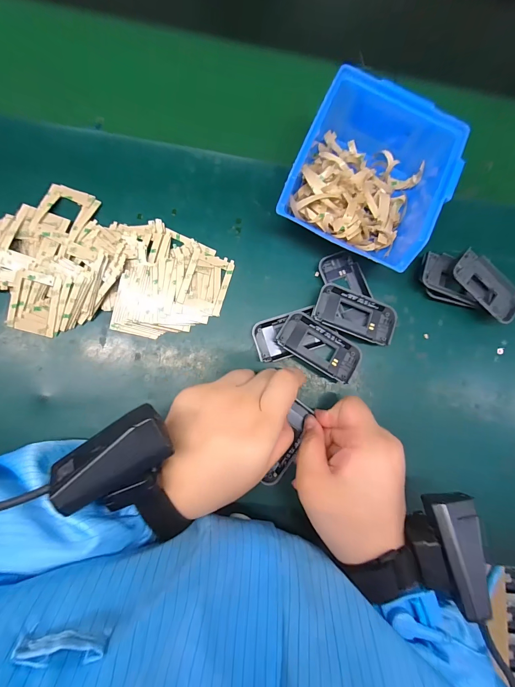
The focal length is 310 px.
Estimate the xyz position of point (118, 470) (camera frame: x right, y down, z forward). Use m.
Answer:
(-0.082, 0.075, 0.184)

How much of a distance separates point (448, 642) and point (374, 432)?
5.34 inches

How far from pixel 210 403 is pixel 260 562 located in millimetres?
111

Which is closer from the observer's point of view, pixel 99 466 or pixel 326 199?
pixel 99 466

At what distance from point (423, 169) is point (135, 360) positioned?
32.5 centimetres

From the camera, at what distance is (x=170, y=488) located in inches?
8.27

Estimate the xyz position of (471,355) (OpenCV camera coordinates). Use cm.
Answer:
(21.2, 1.2, 30.9)

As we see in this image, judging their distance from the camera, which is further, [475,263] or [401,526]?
[475,263]

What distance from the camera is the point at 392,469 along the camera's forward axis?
22.5cm

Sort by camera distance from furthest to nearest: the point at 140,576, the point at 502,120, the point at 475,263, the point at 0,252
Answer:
the point at 502,120
the point at 475,263
the point at 0,252
the point at 140,576

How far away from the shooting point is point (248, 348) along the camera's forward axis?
11.30 inches

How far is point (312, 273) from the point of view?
0.981 feet

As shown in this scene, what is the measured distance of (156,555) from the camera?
0.18m

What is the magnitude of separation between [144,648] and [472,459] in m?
0.31

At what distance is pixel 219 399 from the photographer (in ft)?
0.74

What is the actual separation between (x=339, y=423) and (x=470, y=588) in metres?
0.13

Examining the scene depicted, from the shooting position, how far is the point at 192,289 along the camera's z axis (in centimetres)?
27.9

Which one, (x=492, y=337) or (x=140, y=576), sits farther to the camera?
(x=492, y=337)

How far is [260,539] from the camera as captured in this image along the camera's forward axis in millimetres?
226

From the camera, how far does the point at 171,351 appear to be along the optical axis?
0.28 meters

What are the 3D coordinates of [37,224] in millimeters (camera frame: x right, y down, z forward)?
(-191, -103, 270)

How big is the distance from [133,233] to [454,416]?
347mm

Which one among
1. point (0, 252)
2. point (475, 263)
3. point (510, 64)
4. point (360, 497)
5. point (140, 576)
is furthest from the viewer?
point (510, 64)
